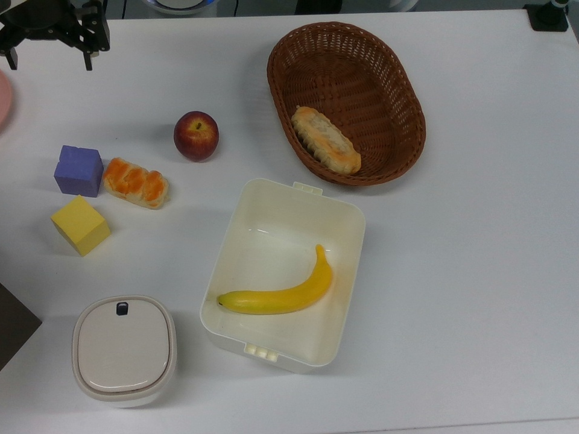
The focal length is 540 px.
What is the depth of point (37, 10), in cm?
54.6
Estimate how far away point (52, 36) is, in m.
0.61
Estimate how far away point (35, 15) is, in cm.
55.3
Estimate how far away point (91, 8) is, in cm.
60.5
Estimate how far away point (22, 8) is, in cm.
54.1
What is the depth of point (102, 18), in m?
0.63
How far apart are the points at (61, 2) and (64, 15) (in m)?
0.02
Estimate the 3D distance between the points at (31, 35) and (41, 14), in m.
0.07
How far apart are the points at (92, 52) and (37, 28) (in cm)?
9.3
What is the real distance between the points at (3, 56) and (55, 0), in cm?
15.0
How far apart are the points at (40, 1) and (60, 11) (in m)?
0.03
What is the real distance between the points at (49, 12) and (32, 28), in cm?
2.8
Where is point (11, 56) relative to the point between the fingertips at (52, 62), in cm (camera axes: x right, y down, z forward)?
-4.0, 0.1, -3.2
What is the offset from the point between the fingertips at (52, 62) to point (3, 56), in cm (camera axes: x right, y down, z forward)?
-5.0, 0.1, -3.0
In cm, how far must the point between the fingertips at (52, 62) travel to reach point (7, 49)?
6.3
